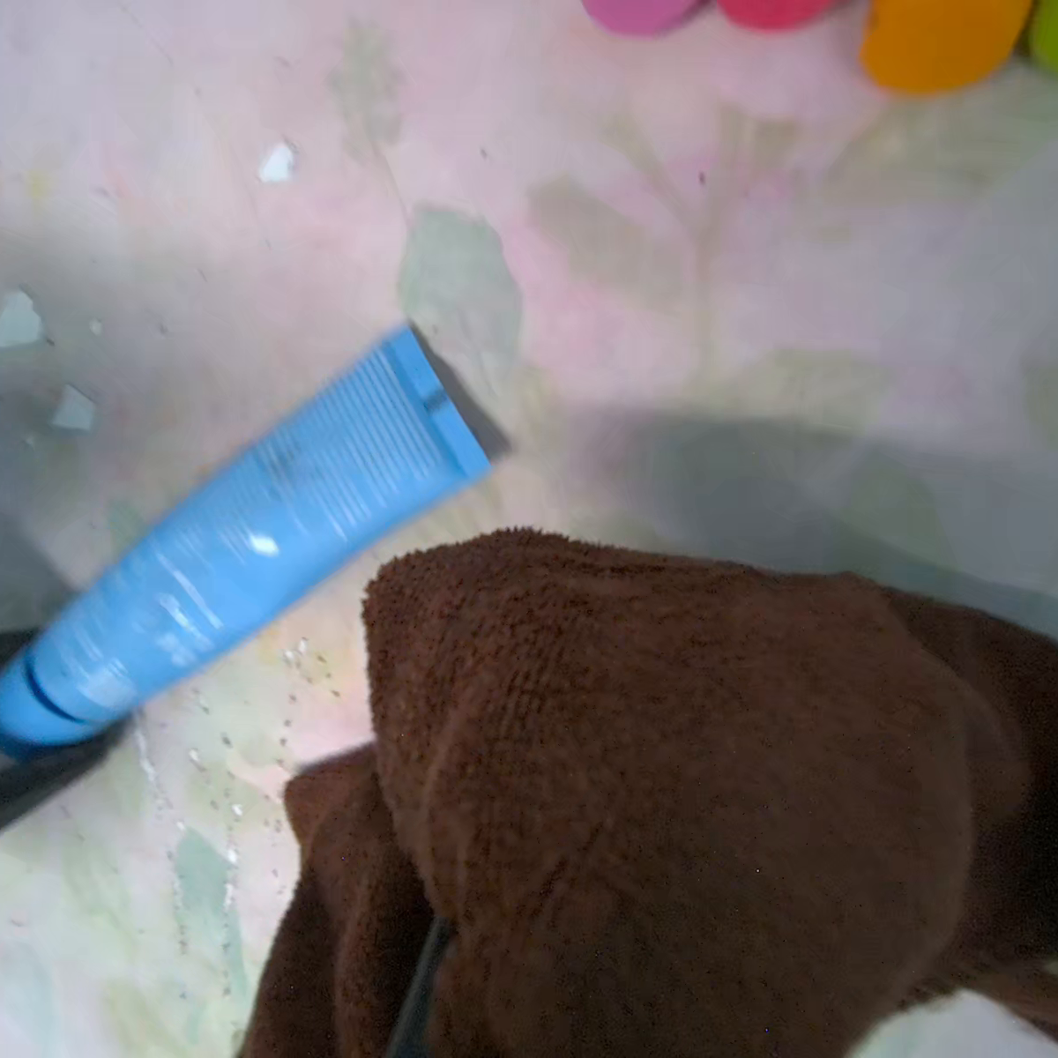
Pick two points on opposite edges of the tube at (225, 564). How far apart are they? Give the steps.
Actual span ≈ 3.7 cm
Edges: (179, 505), (270, 621)
Span in pixels = √((270 − 179)² + (621 − 505)²) = 147 px
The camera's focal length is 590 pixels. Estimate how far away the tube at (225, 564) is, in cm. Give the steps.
Distance = focal length × actual span ÷ span in pixels = 590 × 3.7 ÷ 147 = 14.9 cm
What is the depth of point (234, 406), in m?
0.177
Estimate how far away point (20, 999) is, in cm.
20.0
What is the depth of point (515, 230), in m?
0.157
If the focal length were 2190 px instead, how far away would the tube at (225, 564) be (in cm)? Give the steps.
Distance = focal length × actual span ÷ span in pixels = 2190 × 3.7 ÷ 147 = 55.1 cm
